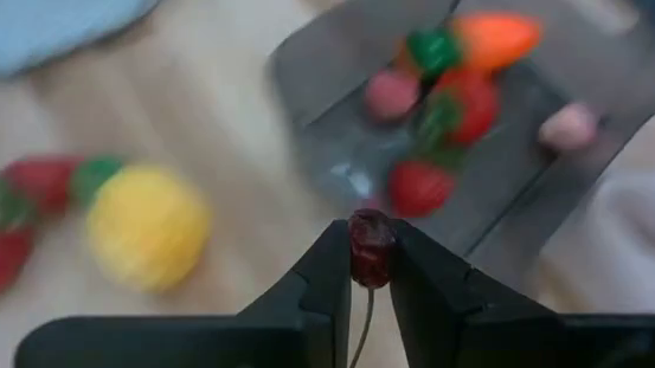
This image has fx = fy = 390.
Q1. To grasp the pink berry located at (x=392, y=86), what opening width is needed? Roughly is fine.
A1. 3 centimeters

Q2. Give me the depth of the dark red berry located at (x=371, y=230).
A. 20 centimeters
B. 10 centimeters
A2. B

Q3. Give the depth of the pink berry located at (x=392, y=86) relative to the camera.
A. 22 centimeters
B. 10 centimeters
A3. A

